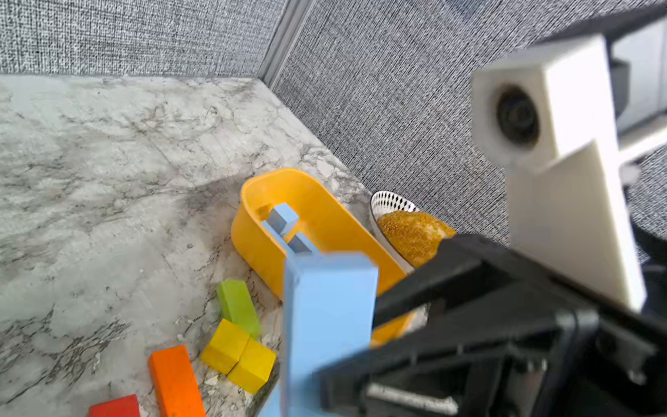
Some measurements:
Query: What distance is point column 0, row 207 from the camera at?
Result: 265 millimetres
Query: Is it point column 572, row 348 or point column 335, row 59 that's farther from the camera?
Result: point column 335, row 59
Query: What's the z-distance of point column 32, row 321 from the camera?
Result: 227 millimetres
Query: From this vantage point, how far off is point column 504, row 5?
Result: 652 millimetres
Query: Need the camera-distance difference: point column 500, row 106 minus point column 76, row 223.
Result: -177 millimetres
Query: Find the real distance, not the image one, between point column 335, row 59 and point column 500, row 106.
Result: 714 millimetres
